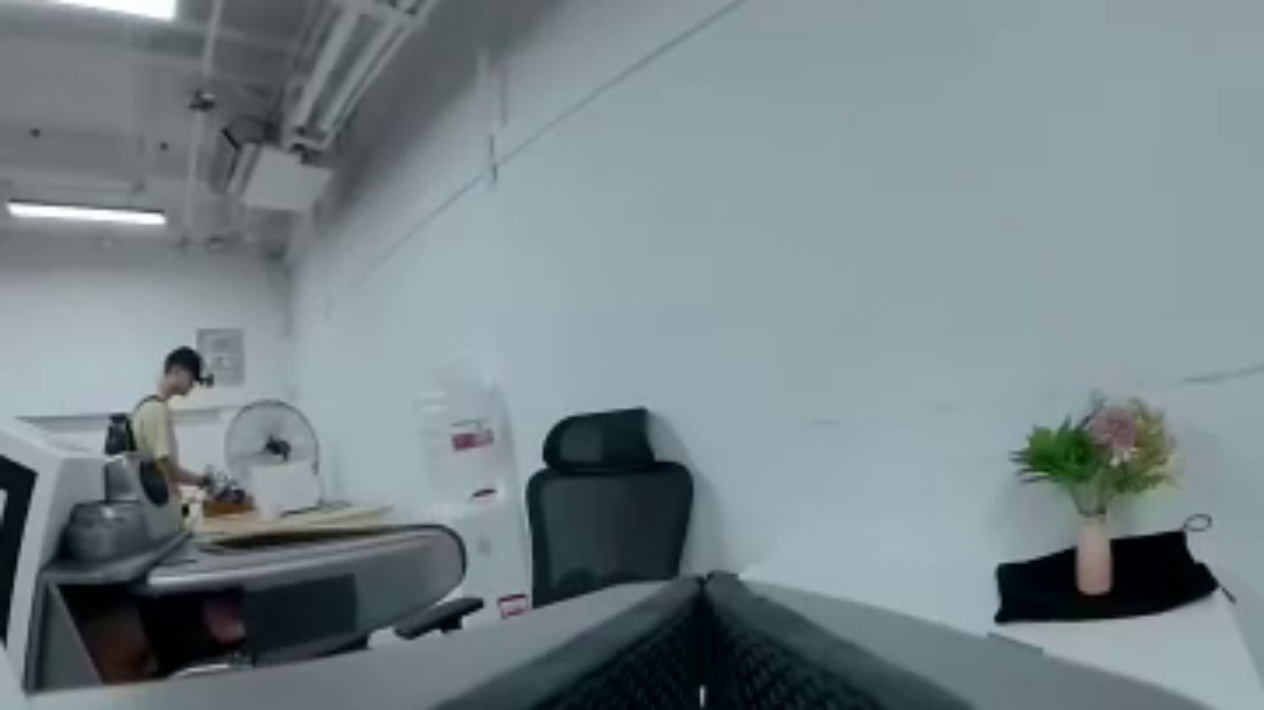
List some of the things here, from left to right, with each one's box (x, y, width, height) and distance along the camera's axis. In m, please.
white fan: [224, 399, 98, 115]; 3.232 m
black cloth bag: [994, 518, 228, 105]; 0.636 m
pink flower bouquet: [1012, 395, 168, 123]; 0.636 m
pink vase: [1075, 514, 38, 84]; 0.678 m

